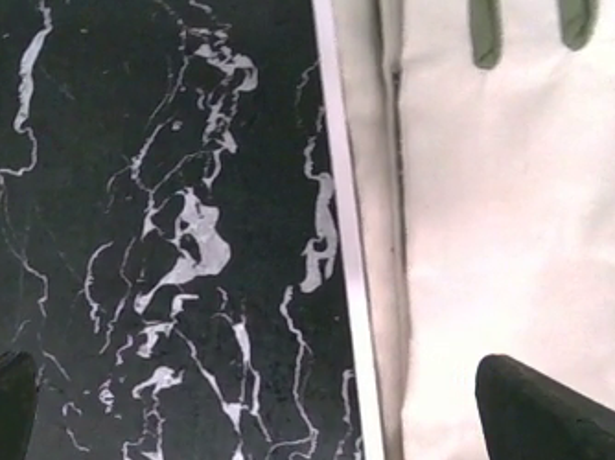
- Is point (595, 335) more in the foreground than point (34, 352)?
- yes
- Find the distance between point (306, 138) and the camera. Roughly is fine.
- 321mm
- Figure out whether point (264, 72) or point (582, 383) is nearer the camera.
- point (582, 383)
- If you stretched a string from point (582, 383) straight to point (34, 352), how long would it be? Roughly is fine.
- 226mm
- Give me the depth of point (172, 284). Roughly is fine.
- 315mm
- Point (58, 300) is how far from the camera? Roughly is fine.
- 314mm
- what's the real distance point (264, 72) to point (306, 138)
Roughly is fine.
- 35mm
